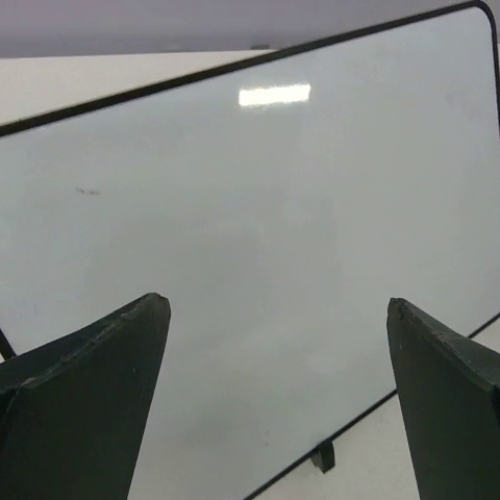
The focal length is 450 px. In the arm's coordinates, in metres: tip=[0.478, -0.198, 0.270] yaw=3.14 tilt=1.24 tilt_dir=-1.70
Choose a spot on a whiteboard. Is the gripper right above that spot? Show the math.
Whiteboard: pixel (275, 188)
Going straight down, the gripper lands at: (199, 357)
Error right in the picture ≈ 0.034 m
Error up in the picture ≈ 0.106 m
Picture right, in the arm's axes = (cos(yaw), sin(yaw)) = (cos(3.14), sin(3.14)) = (-1.000, 0.002)
Picture up, in the arm's axes = (-sin(yaw), cos(yaw)) = (-0.002, -1.000)
Move = error right · picture right + error up · picture up = 0.034 · (-1.000, 0.002) + 0.106 · (-0.002, -1.000) = (-0.034, -0.106) m
Goal = tip + move = (0.478, -0.198) + (-0.034, -0.106) = (0.444, -0.304) m
Length of the move = √((-0.034)² + (-0.106)²) = 0.111 m
Lined up (within 0.02 m)? 0.111 ≥ 0.02, so no
